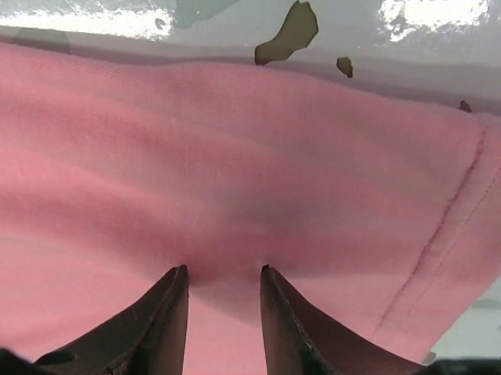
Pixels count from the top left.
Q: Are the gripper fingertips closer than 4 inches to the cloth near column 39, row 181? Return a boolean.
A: true
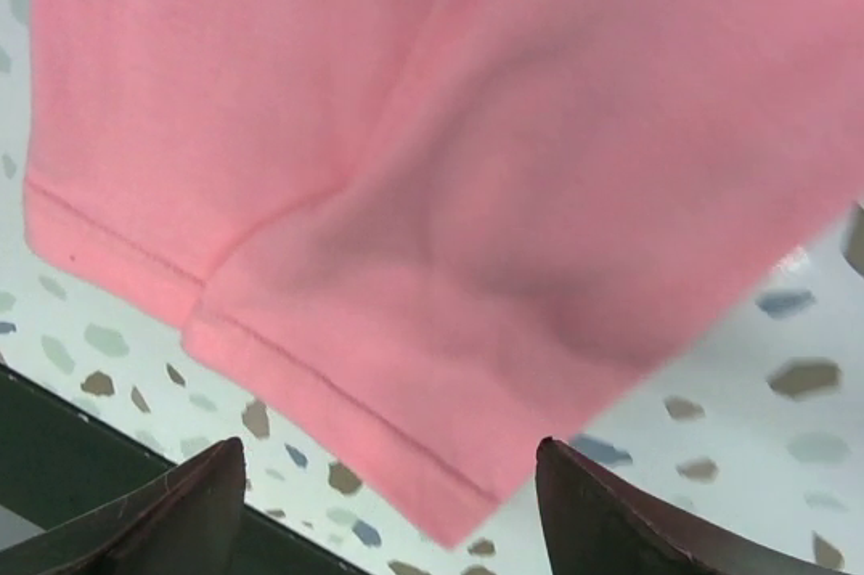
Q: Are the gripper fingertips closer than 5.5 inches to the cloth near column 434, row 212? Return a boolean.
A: true
